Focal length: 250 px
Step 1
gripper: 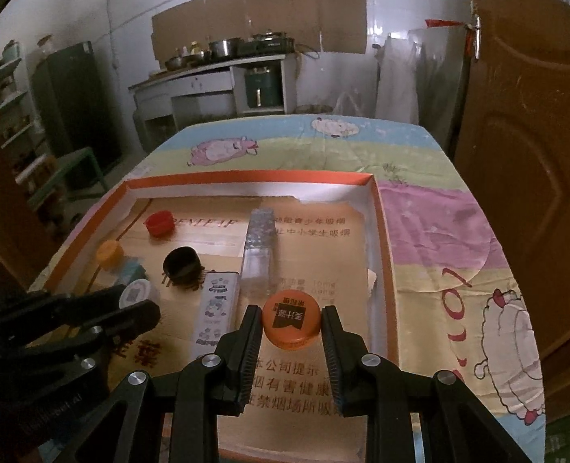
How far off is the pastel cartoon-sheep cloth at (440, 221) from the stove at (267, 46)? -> about 144.1 cm
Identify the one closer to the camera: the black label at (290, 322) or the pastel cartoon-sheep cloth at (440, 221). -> the black label
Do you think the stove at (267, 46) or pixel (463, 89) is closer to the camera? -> pixel (463, 89)
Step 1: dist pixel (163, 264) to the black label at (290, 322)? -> about 12.2 cm
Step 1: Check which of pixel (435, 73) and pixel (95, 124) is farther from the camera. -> pixel (95, 124)
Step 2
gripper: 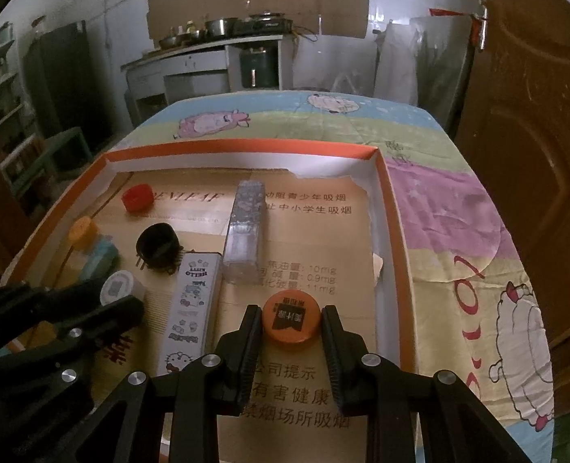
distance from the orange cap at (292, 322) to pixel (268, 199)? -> about 10.5 cm
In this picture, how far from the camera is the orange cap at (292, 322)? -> about 11.2 cm
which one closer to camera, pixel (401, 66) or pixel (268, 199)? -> pixel (268, 199)
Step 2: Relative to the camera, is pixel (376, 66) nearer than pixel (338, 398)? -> no
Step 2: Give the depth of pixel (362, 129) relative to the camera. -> about 29.8 cm
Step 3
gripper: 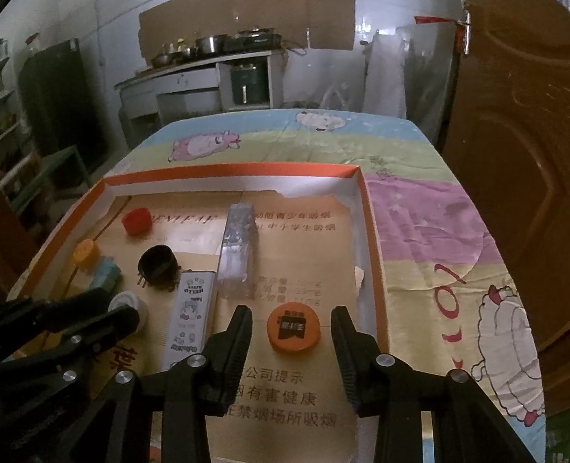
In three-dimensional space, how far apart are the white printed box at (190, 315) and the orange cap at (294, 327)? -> about 6.1 cm
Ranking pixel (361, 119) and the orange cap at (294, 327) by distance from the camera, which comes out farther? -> pixel (361, 119)
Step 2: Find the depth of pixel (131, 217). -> about 18.9 cm
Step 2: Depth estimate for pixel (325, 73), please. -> about 156.8 cm
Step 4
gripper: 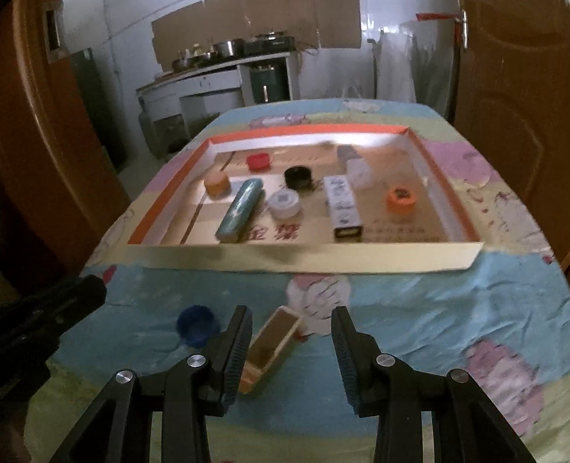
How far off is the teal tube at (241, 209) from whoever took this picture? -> about 23.2 cm
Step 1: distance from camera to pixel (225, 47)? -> about 127.3 cm
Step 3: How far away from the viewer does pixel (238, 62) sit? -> about 131.7 cm
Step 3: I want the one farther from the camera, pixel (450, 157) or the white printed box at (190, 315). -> pixel (450, 157)
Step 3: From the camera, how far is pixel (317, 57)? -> about 150.1 cm
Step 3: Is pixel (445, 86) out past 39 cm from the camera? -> yes
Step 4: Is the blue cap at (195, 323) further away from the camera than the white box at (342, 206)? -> no
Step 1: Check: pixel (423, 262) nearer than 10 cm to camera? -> no
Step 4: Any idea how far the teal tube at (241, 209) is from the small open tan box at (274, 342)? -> about 13.3 cm
